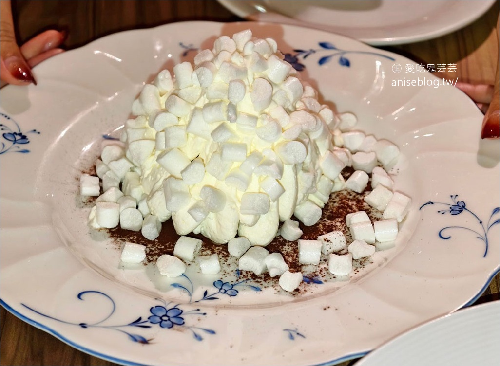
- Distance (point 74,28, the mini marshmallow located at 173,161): 19.7 centimetres.
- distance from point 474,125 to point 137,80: 20.2 centimetres.
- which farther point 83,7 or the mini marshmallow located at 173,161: Point 83,7.
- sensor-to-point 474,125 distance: 52.3 centimetres.
